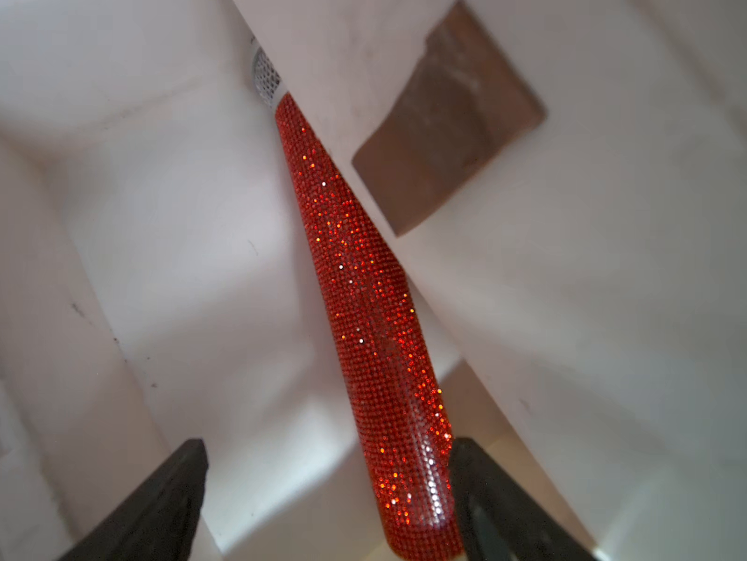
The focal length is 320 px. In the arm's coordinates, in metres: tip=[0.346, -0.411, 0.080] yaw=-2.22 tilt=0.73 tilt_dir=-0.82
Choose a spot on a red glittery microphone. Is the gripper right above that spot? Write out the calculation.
Red glittery microphone: at (404, 427)
Going straight down, the gripper lands at: (307, 419)
Gap right in the picture ≈ 0.035 m
Gap up in the picture ≈ 0.002 m
Picture right, in the arm's axes = (cos(yaw), sin(yaw)) = (cos(-2.22), sin(-2.22)) = (-0.605, -0.797)
Picture up, in the arm's axes = (-sin(yaw), cos(yaw)) = (0.797, -0.605)
Move = gap right × picture right + gap up × picture up = 0.035 × (-0.605, -0.797) + 0.002 × (0.797, -0.605) = (-0.020, -0.029) m
Target = tip + move = (0.346, -0.411) + (-0.020, -0.029) = (0.326, -0.440) m
Distance to move = √((-0.020)² + (-0.029)²) = 0.035 m
Lined up (within 0.02 m)? 0.035 ≥ 0.02, so no
